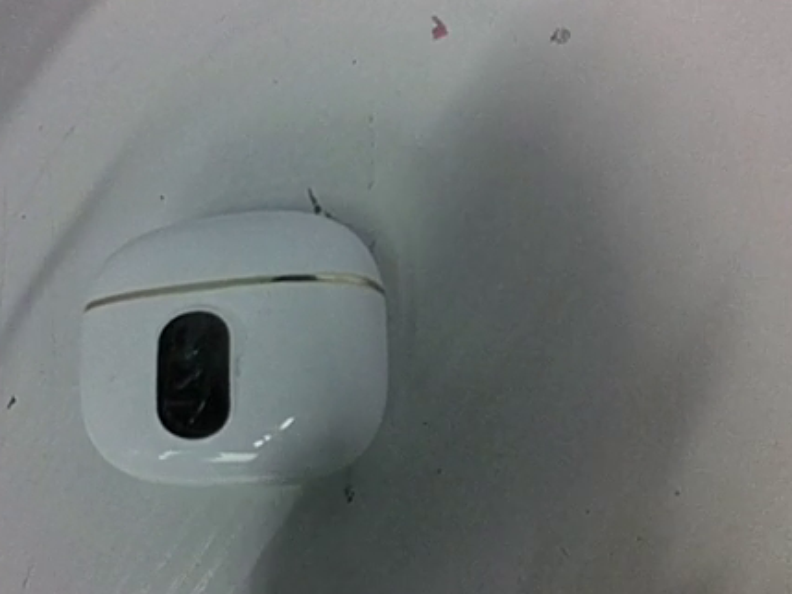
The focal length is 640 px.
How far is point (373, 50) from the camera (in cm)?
12.7
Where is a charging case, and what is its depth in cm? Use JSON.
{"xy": [235, 329], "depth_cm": 9.3}
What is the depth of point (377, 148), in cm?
12.2
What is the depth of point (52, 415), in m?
0.124
